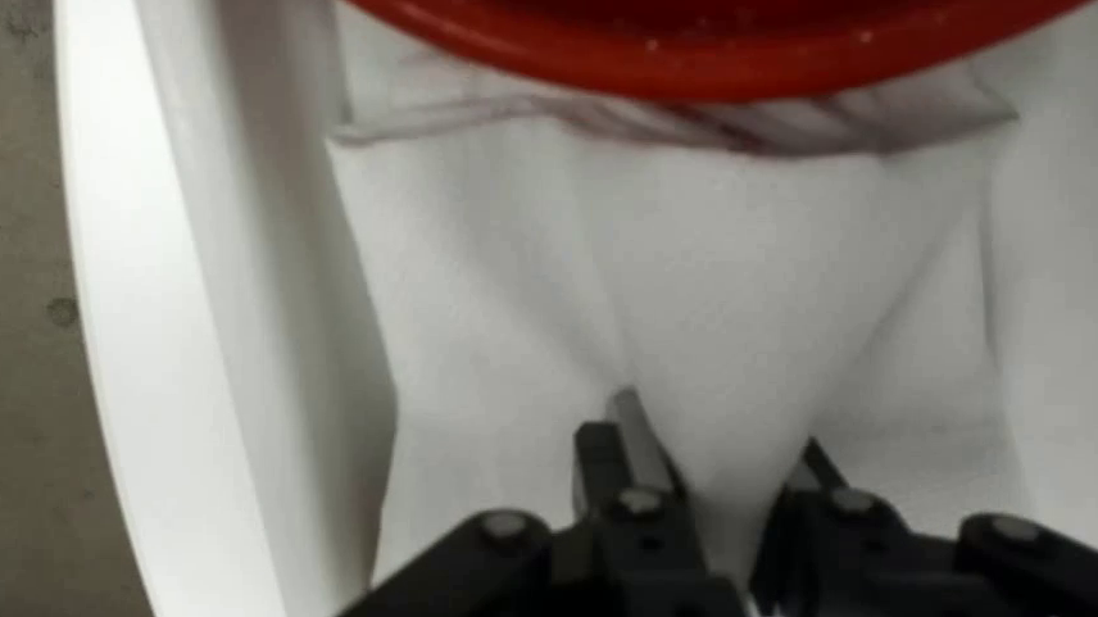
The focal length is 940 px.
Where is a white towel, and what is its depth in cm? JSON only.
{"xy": [712, 255], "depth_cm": 14.0}
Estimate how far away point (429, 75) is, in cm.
16.9
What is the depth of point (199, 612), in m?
0.238
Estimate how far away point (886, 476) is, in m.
0.173
